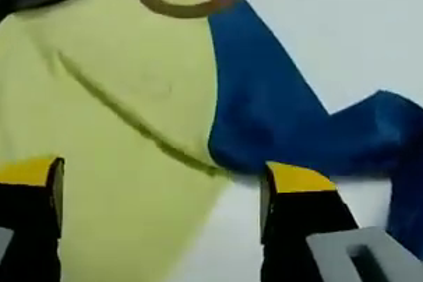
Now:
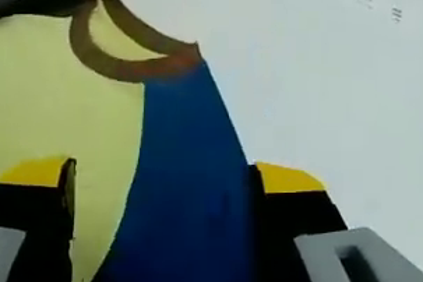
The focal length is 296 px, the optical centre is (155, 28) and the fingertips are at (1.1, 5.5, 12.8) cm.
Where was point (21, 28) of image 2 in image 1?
[95, 0]
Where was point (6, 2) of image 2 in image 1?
out of view
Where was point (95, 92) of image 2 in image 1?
[171, 31]
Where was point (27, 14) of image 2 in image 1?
out of view
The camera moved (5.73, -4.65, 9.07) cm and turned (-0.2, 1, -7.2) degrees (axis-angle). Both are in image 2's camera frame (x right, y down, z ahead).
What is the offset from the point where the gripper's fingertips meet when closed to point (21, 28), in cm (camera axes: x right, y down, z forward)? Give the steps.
Match in image 1: (95, 0)
Lens distortion: too large to triangulate
Depth by eye ≈ 27.8 cm
Right of the camera ≈ -13.6 cm
Down from the camera ≈ 0.0 cm
Offset = (right, down, depth) − fingertips = (-13.6, 0.0, 27.8) − (1.1, 5.5, 12.8) = (-14.7, -5.5, 15.0) cm
Between the fingers? no
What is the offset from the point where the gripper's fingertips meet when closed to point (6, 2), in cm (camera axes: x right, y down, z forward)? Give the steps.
Match in image 1: out of view, so can't triangulate
Depth by eye ≈ 29.8 cm
Right of the camera ≈ -16.6 cm
Down from the camera ≈ -3.0 cm
Offset = (right, down, depth) − fingertips = (-16.6, -3.0, 29.8) − (1.1, 5.5, 12.8) = (-17.7, -8.5, 17.0) cm
Between the fingers? no
